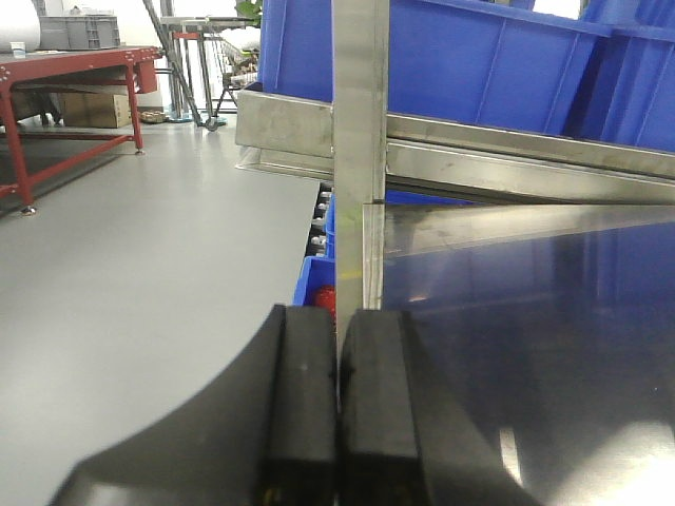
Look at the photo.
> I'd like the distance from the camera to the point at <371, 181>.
63.0 centimeters
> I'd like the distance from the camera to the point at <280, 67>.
70.9 centimeters
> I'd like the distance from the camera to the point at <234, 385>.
8.7 centimeters
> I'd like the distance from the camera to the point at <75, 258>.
203.2 centimeters
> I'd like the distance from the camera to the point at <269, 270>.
190.0 centimeters
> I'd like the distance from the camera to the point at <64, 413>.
122.7 centimeters
